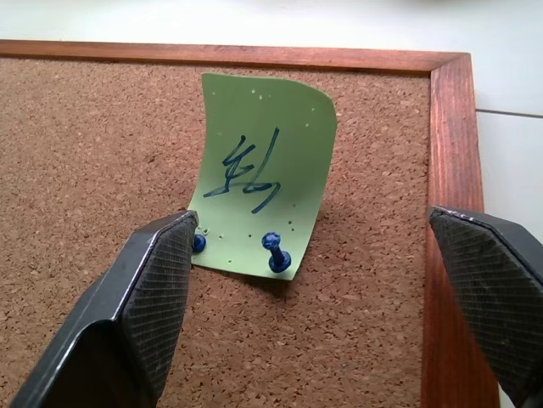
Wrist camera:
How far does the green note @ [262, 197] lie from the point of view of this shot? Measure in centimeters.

13.1

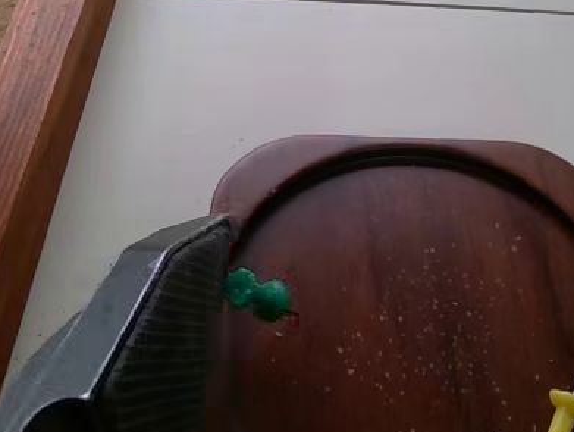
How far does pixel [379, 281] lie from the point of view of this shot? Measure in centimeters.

13.4

